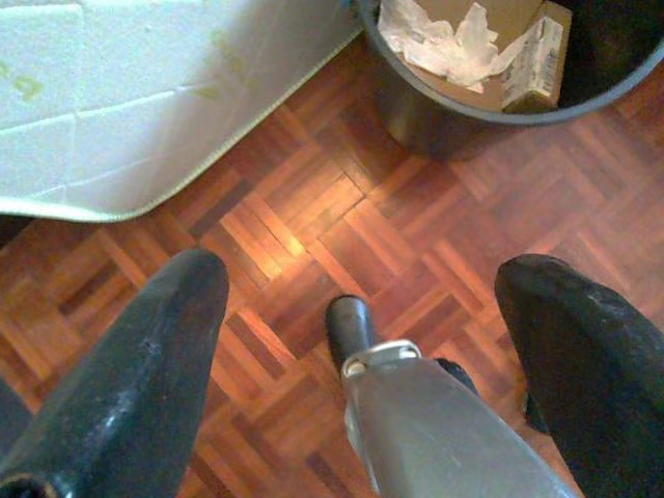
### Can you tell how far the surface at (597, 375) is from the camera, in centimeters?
Estimated at 6.7 centimeters.

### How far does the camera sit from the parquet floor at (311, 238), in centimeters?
About 64.1 centimeters.

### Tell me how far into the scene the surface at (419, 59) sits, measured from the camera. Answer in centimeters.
Its depth is about 49.0 centimeters.

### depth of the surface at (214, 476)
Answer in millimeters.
Its depth is about 625 millimeters.

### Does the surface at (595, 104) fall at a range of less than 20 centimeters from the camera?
No.

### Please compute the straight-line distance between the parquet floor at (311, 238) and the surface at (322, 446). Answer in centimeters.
Just about 31.2 centimeters.

